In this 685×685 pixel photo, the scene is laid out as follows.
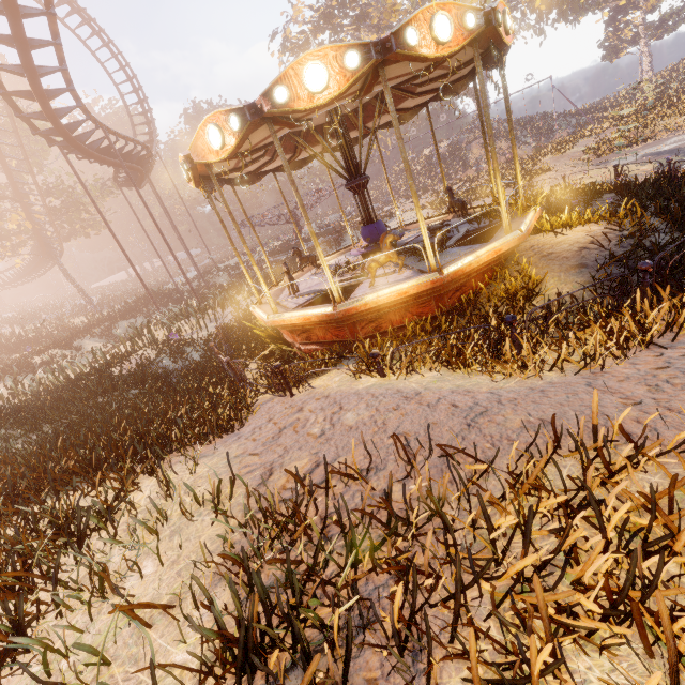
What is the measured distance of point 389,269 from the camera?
8312mm

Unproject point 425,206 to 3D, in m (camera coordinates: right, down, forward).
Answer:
(6.53, -10.75, 26.97)

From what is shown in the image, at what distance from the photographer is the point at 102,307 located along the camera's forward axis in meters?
39.6

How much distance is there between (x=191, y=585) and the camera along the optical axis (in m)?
2.33

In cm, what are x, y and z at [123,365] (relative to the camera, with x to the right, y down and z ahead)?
(-766, 81, 1199)

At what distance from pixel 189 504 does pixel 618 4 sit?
8247cm

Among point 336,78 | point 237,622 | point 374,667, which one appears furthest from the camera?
point 336,78

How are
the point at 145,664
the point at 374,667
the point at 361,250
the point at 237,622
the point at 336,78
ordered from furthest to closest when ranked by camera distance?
the point at 361,250 → the point at 336,78 → the point at 145,664 → the point at 237,622 → the point at 374,667

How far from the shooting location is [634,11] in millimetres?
50562

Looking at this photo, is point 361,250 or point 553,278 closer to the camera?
point 553,278

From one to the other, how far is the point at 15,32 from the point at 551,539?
17.3 m

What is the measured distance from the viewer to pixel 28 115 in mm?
12930

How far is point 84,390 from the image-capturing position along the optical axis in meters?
11.0

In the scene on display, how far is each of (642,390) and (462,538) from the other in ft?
7.97

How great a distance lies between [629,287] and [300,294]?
6.83 meters

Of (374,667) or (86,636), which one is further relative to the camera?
(86,636)

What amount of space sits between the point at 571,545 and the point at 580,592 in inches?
11.2

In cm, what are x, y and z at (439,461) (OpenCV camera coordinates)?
(85, 104, 300)

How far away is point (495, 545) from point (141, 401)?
910cm

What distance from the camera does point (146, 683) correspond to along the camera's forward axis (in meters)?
1.99

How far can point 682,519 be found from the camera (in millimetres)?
2008

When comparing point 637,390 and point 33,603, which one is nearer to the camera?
point 33,603

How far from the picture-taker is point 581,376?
12.5ft
